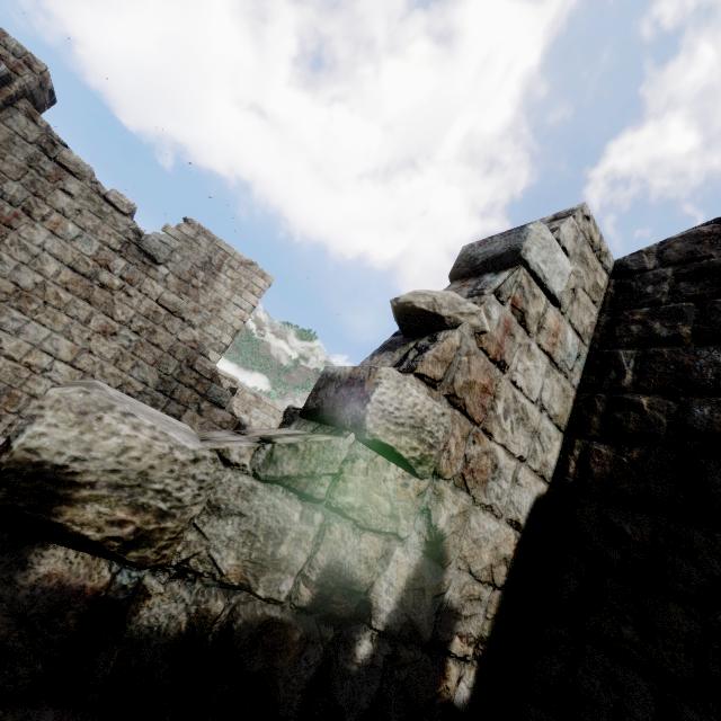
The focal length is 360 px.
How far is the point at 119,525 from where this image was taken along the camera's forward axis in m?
1.33

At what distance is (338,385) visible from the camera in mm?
2377

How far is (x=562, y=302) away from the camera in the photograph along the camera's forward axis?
131 inches

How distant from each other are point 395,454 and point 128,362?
937 centimetres

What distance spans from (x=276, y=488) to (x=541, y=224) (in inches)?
117

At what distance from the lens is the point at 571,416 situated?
10.9 ft

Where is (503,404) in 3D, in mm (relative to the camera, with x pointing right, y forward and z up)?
(1094, 2768, -342)

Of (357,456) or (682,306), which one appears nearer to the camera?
(357,456)

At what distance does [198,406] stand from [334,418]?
9.09 m

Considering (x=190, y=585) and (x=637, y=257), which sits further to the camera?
(x=637, y=257)

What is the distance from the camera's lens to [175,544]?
1454 millimetres

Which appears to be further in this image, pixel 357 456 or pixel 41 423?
pixel 357 456

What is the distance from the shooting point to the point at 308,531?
5.94 feet

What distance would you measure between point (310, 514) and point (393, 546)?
63cm

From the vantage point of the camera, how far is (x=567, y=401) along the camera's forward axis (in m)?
3.32

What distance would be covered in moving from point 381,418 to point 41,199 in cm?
1068

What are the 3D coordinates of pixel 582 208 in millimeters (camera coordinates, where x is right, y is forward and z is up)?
(2237, 3625, 1524)

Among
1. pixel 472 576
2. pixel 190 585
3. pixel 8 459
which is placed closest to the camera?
pixel 8 459

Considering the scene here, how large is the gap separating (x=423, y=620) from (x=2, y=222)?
11.2m

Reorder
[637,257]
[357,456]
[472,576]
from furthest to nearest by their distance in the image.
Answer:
[637,257] → [472,576] → [357,456]

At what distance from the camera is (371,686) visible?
6.56ft

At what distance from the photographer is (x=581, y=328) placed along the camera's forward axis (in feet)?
11.6

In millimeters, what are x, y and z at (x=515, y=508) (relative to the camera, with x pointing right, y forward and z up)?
(1210, 2816, -1157)
